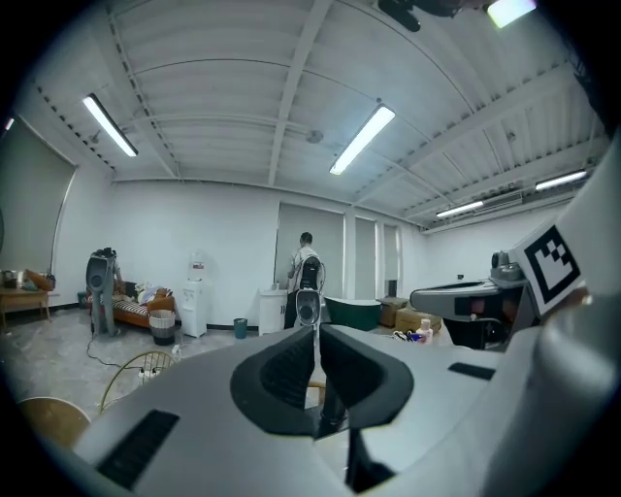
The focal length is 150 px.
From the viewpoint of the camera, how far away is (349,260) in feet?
10.517

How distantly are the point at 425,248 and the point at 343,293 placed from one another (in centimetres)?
342.9

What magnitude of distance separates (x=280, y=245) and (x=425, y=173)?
3022mm

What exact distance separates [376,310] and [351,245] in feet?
4.920

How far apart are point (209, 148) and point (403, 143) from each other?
112.84 inches

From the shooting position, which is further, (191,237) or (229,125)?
(191,237)

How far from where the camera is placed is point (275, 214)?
2.744 meters

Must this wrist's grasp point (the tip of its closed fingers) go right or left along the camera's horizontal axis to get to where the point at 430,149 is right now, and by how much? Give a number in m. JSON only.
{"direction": "right", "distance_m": 1.602}

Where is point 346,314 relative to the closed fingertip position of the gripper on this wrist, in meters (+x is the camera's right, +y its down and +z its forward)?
(0.588, 1.072, 2.280)

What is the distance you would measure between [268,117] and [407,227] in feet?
14.315

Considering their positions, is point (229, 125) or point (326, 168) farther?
point (326, 168)

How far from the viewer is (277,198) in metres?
2.793

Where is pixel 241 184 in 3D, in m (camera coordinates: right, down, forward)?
(-1.401, -1.287, 2.561)

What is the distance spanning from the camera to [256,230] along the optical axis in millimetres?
2588

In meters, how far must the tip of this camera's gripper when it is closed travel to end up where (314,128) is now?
1.938

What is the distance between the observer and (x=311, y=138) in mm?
1346

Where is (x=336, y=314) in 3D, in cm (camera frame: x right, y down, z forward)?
(42.4, 114.7, 249.3)

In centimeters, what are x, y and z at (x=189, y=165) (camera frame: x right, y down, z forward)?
(-227.4, -157.5, 200.4)

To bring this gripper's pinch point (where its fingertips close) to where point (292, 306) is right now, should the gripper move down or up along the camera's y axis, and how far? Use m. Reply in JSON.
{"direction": "down", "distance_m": 0.730}

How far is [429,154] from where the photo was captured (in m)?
1.472

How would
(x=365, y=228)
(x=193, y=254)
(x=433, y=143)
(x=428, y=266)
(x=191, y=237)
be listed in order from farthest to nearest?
(x=428, y=266) > (x=365, y=228) > (x=191, y=237) > (x=193, y=254) > (x=433, y=143)

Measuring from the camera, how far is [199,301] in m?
1.834

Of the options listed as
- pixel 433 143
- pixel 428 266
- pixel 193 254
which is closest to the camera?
pixel 433 143

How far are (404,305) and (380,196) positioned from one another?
242.0cm

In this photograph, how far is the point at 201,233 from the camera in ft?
7.299

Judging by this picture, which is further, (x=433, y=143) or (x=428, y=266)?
(x=428, y=266)

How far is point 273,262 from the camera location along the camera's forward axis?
2.625 meters
